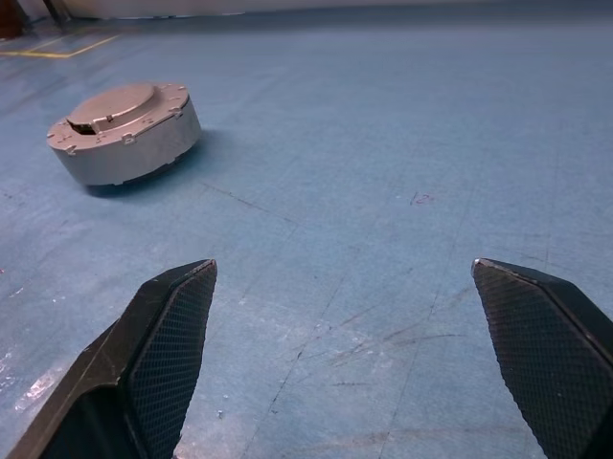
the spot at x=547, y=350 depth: 7.1 cm
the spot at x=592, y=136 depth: 24.4 cm
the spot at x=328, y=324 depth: 16.6 cm
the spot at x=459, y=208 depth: 21.0 cm
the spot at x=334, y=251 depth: 20.1 cm
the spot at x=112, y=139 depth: 25.7 cm
